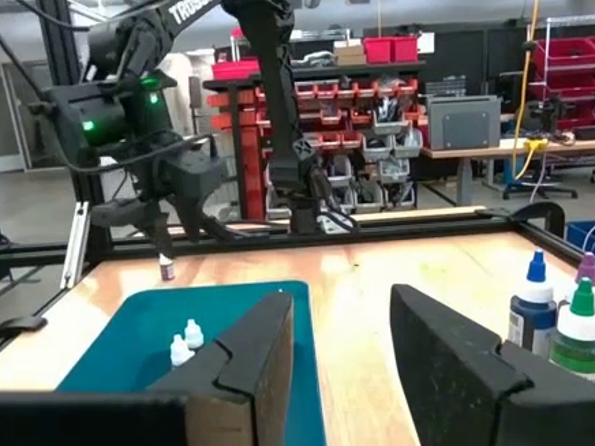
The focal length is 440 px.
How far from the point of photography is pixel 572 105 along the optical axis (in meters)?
3.507

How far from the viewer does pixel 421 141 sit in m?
2.324

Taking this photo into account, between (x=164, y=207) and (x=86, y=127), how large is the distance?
12.8 centimetres

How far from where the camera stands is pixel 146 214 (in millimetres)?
495

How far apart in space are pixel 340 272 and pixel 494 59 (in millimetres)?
4322

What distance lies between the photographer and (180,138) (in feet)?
1.710

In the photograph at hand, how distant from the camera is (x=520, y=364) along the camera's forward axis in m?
0.064

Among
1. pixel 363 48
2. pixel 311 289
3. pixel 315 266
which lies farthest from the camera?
pixel 363 48

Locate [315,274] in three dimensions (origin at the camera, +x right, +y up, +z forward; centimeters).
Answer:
(2.8, -7.8, 65.1)

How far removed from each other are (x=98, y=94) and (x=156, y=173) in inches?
4.02

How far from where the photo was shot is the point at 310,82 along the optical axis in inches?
86.66

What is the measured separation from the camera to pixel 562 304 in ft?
1.103

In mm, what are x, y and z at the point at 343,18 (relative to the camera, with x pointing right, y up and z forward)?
(484, 2159, 4586)

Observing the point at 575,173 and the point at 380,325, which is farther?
the point at 575,173

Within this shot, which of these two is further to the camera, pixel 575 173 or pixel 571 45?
pixel 575 173

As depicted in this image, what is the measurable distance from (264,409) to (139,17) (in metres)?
0.510

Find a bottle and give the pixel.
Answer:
(164, 266)

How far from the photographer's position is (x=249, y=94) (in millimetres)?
2429
